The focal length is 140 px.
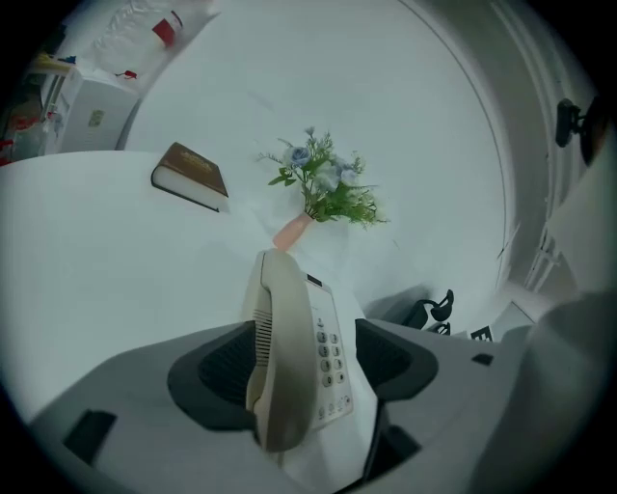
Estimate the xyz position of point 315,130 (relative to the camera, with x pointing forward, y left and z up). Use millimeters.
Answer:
(402, -27, 389)

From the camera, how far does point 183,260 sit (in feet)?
0.541

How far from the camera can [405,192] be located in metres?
0.514

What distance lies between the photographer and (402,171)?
0.477 m

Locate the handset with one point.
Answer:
[283, 357]

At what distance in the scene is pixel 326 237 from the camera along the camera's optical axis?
0.564 metres

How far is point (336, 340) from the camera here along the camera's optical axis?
0.652ft

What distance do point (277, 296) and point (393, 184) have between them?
1.962 ft

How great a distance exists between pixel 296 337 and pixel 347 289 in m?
0.585

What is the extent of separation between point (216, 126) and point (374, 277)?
90.4 centimetres

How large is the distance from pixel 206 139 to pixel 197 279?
0.501 meters

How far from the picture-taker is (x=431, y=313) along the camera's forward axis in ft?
2.306

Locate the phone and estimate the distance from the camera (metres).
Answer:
[328,353], 0.170 metres

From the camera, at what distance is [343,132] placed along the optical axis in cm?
41.0

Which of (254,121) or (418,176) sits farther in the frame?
(418,176)

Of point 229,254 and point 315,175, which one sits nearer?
point 229,254

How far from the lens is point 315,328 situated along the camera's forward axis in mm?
182

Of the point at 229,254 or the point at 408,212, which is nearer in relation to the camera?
the point at 229,254

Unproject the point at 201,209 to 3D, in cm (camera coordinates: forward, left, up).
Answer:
(26.9, 22.8, 8.4)
